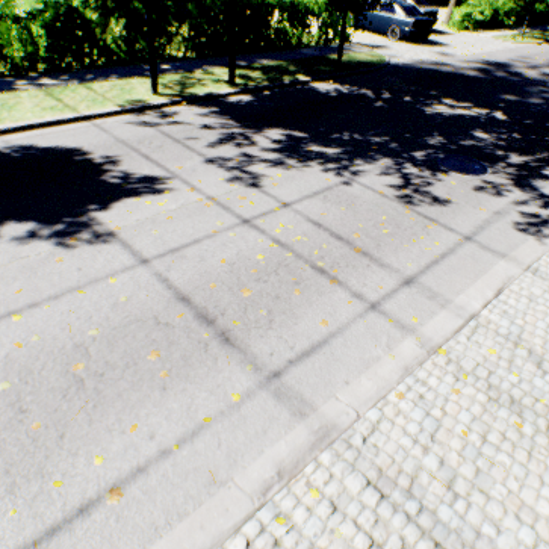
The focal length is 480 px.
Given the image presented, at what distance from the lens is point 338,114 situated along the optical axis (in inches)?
498

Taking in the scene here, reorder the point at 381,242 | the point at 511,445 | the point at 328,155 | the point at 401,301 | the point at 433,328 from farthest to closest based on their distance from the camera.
1. the point at 328,155
2. the point at 381,242
3. the point at 401,301
4. the point at 433,328
5. the point at 511,445

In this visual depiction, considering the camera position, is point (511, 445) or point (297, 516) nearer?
point (297, 516)

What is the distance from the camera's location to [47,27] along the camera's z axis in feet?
41.0

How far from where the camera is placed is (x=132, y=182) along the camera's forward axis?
884cm

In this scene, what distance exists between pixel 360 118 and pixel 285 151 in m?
3.33

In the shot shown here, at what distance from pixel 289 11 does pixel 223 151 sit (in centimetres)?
992

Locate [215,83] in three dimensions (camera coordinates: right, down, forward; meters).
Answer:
(-1.60, -5.40, 13.57)

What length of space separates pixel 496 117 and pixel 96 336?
1285cm

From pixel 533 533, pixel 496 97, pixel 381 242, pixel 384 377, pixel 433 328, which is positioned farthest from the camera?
pixel 496 97

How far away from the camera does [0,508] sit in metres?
4.33

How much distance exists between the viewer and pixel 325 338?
5.92 m

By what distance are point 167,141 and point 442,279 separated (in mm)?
6511

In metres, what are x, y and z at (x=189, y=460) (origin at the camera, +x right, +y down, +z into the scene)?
(-0.73, 1.66, 4.66)

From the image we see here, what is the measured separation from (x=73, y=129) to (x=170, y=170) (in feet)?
9.17

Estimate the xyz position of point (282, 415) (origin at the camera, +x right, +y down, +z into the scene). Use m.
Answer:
(0.11, 1.40, 5.04)

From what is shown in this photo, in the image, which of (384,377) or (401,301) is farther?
(401,301)

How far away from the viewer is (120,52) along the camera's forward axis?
13872mm

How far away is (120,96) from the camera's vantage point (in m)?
12.1

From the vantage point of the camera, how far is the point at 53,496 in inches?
173

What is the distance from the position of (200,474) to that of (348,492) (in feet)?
4.33

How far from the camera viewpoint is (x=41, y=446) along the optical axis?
476 cm

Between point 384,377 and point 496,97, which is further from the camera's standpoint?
point 496,97
